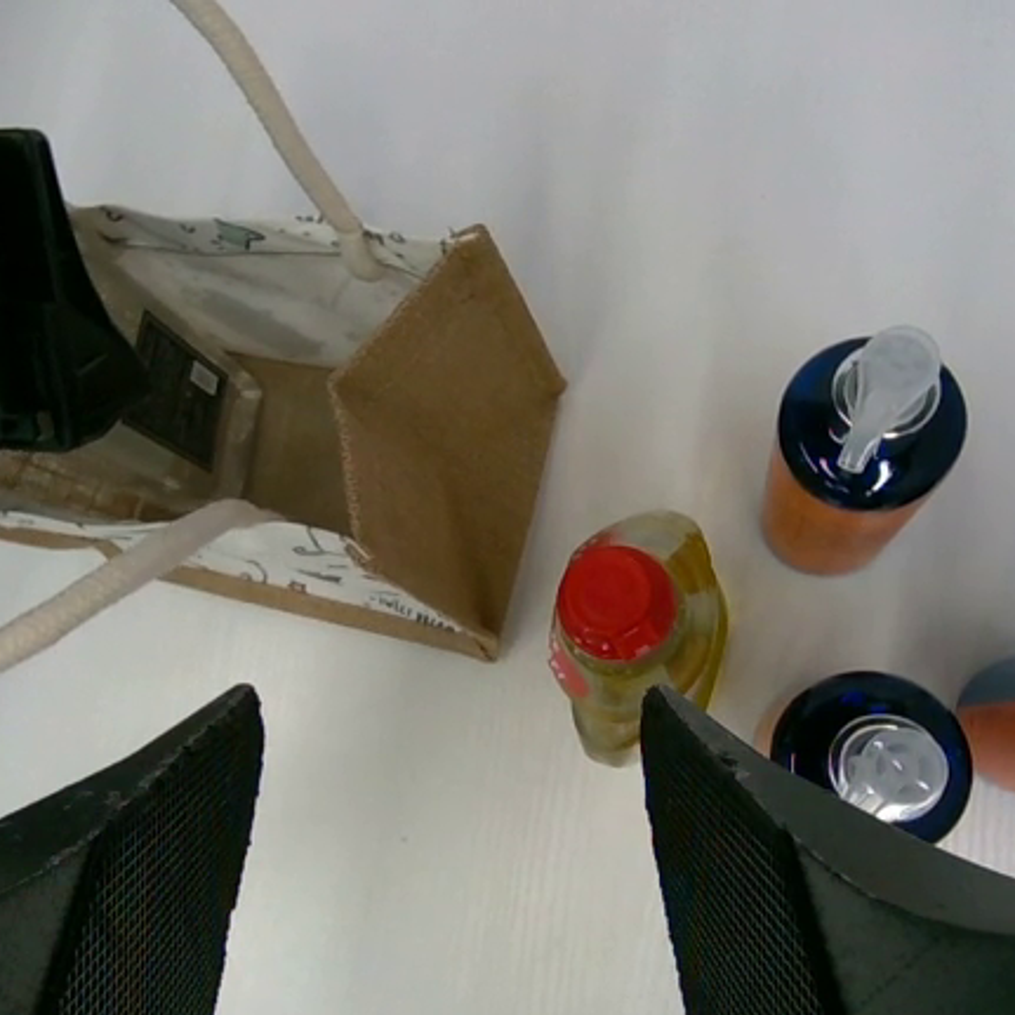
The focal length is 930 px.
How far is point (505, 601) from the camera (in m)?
0.43
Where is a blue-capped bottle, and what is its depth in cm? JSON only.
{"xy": [865, 735], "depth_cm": 23.3}
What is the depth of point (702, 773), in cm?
11.1
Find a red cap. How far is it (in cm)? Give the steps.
Pixel: (615, 606)
Opposite edges: (556, 602), (677, 602)
Apparent span = 677 − 556 = 121 px
Actual span ≈ 3.0 cm
Distance = focal length × actual span / apparent span = 930 × 3.0 / 121 = 23.1 cm
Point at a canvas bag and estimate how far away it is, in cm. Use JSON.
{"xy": [401, 363], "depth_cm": 32.2}
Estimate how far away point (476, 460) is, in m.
0.39
